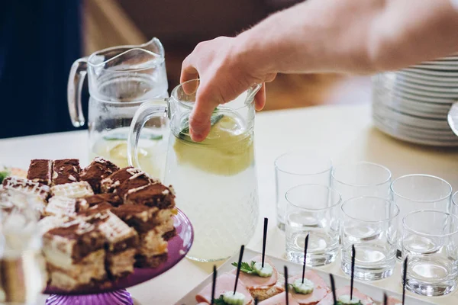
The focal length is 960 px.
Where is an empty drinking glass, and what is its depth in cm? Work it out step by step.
Location: (369, 236)
Edge pixels: (369, 197), (370, 280)
Size in the image = √((370 - 369)² + (280 - 197)²) = 83 px
Actual size ≈ 10.0 cm
Distance = focal length · actual size / size in the image = 960 · 10.0 / 83 = 115.7 cm
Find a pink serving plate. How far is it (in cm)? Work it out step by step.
Location: (146, 274)
Edge pixels: (61, 300), (192, 237)
Size in the image = √((192 - 61)² + (300 - 237)²) = 145 px
Actual size ≈ 15.1 cm
Distance = focal length · actual size / size in the image = 960 · 15.1 / 145 = 100.0 cm
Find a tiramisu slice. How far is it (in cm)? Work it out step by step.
Location: (75, 255)
Edge pixels: (72, 220), (76, 288)
Size in the image = √((76 - 72)² + (288 - 220)²) = 68 px
Actual size ≈ 6.5 cm
Distance = focal length · actual size / size in the image = 960 · 6.5 / 68 = 91.8 cm
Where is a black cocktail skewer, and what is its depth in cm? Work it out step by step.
Location: (352, 271)
Edge pixels: (350, 300), (353, 245)
Size in the image = √((353 - 350)² + (300 - 245)²) = 55 px
Actual size ≈ 5.7 cm
Distance = focal length · actual size / size in the image = 960 · 5.7 / 55 = 99.5 cm
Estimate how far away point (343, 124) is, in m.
1.554
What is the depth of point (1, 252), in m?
0.858
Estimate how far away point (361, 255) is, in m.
1.161
